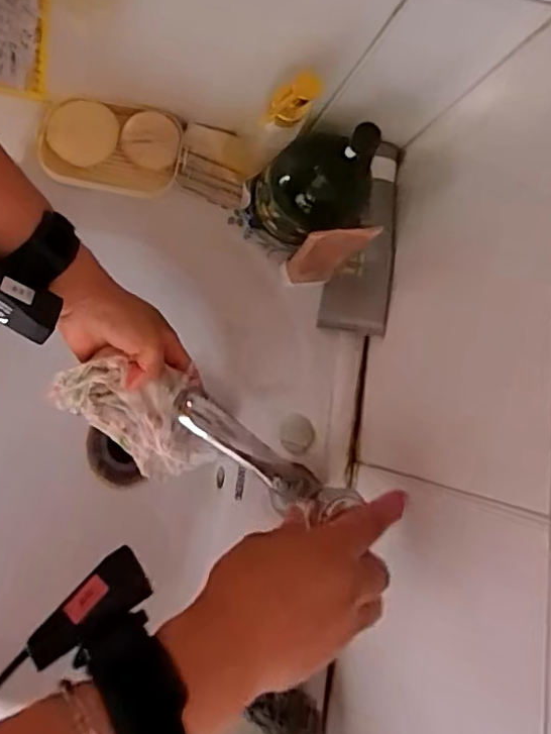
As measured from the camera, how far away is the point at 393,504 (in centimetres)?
43.5

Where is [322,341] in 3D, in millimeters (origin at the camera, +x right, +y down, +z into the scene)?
(37, -30, 573)

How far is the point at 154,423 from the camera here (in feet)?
1.569

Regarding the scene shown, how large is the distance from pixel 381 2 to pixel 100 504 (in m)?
0.454

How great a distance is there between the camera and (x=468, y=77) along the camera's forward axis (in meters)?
0.420

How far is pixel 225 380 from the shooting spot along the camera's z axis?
0.563 meters

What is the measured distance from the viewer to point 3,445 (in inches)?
20.92

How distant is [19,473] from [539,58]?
50.7 cm

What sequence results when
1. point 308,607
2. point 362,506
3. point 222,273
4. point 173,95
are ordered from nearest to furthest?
1. point 308,607
2. point 362,506
3. point 173,95
4. point 222,273

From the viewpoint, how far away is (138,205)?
0.527 metres

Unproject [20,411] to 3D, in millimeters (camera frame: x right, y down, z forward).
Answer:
(-236, 39, 539)

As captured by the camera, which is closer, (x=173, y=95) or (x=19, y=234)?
(x=19, y=234)

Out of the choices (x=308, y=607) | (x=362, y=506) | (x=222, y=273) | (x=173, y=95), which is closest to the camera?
(x=308, y=607)

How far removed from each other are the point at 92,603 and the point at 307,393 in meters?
0.285

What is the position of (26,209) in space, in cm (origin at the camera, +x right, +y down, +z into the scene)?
(-17.3, -11.0, 38.4)

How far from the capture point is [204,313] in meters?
0.557

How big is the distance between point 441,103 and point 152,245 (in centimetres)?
26.1

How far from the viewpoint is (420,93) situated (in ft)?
1.453

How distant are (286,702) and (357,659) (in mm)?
71

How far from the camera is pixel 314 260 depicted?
504 millimetres

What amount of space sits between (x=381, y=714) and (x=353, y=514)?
0.633 ft

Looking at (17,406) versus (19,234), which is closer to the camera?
(19,234)
